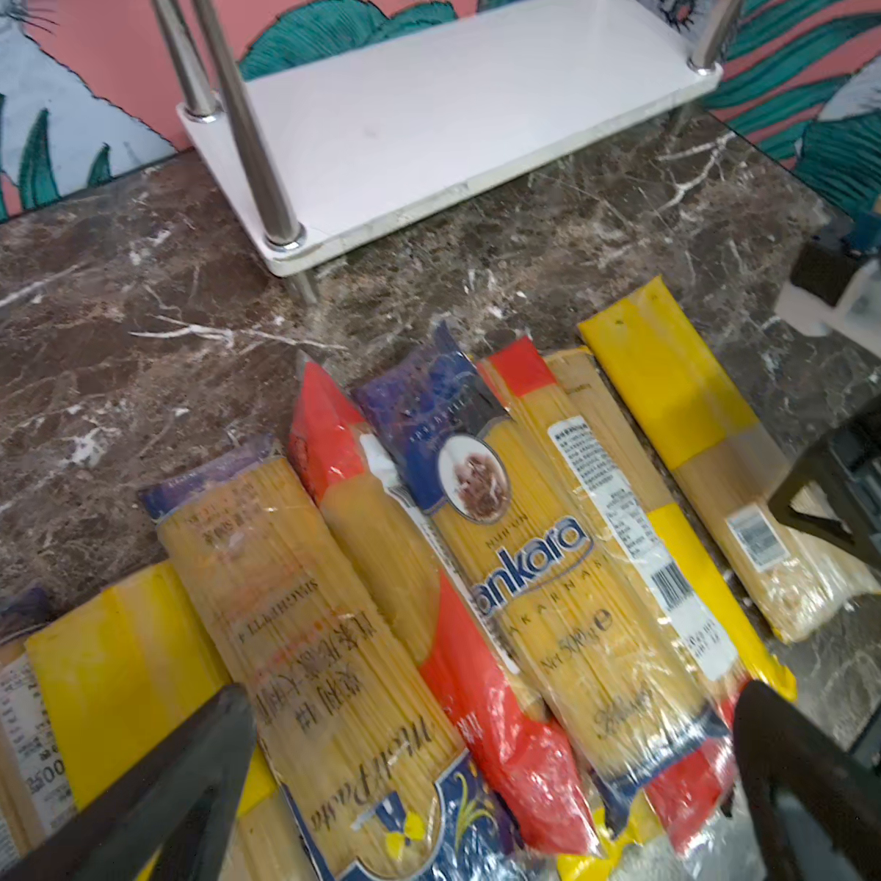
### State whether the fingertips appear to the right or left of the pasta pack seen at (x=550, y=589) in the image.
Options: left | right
left

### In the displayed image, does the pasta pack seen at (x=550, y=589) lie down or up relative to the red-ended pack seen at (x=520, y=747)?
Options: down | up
up

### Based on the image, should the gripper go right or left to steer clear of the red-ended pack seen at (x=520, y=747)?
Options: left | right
left

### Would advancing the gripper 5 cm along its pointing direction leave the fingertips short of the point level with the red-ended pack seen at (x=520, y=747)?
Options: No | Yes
Yes

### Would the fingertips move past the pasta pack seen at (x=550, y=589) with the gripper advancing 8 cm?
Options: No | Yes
No

